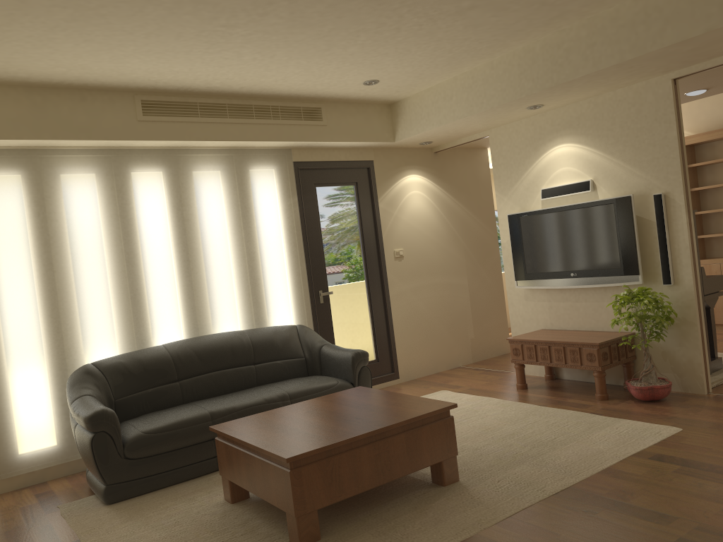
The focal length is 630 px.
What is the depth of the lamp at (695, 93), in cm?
590.4
